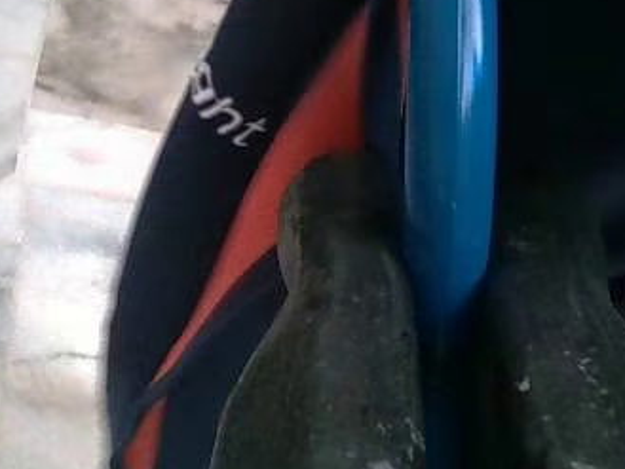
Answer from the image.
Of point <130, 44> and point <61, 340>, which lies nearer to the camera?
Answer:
point <61, 340>
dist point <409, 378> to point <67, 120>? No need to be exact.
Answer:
106 centimeters
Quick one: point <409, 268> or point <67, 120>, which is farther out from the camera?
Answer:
point <67, 120>
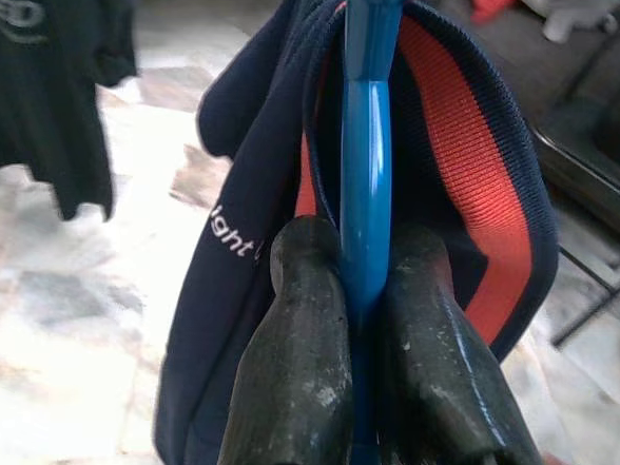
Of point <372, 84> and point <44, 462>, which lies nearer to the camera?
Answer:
point <372, 84>
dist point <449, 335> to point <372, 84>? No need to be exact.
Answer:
4 centimeters
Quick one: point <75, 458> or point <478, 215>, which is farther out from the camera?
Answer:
point <75, 458>
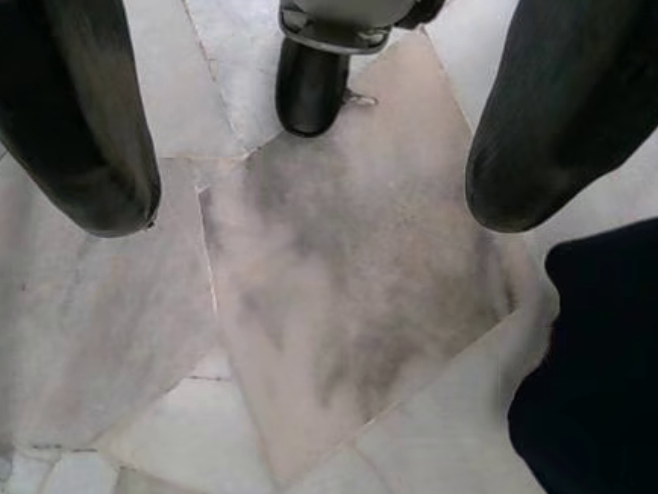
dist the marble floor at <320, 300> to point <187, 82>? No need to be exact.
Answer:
27 centimeters
